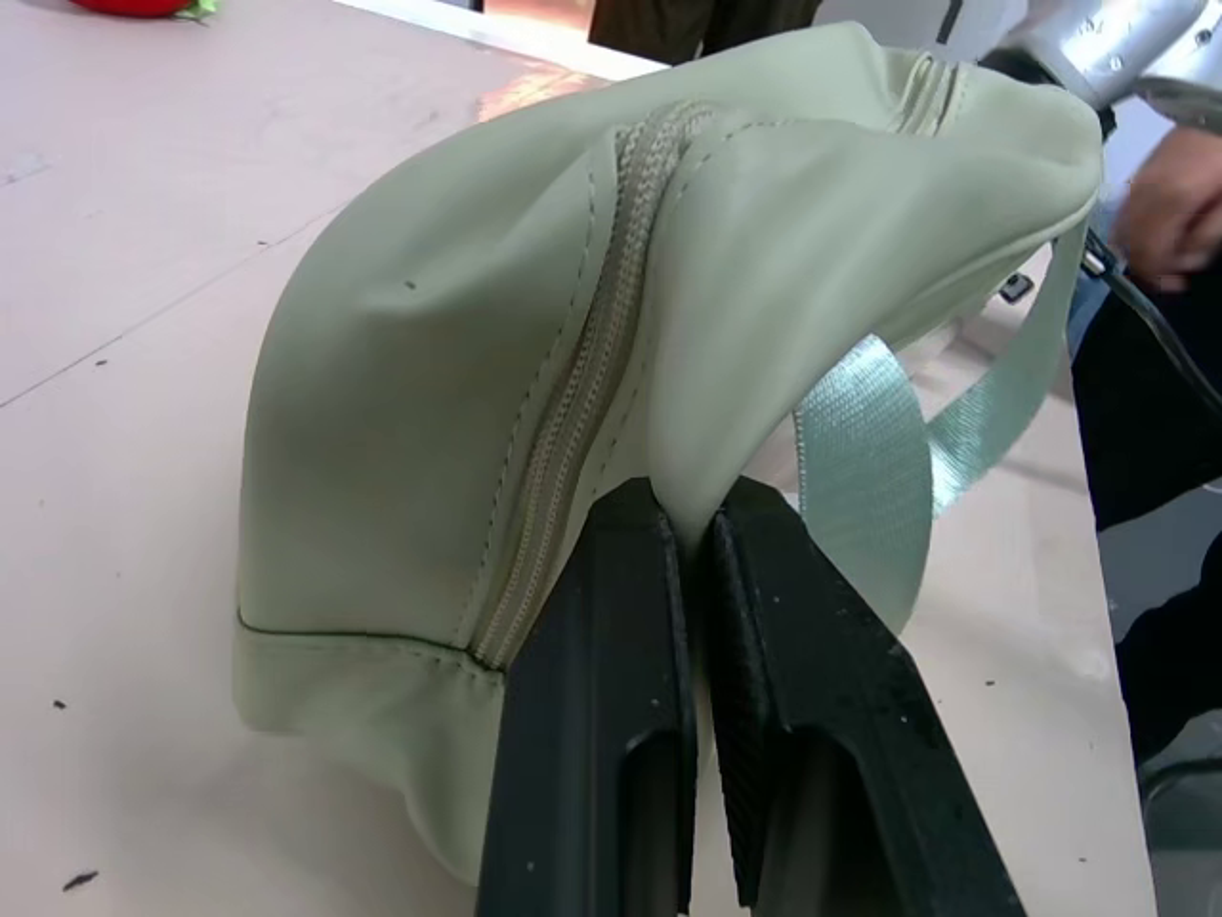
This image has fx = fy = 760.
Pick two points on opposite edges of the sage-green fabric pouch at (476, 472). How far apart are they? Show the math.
Real size ≈ 18.4 cm
Opposite edges: (247, 721), (872, 42)
Size in the image = √((872 - 247)² + (721 - 42)²) = 923 px
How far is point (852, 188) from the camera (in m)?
0.097
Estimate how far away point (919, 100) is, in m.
0.150
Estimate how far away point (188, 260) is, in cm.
31.9
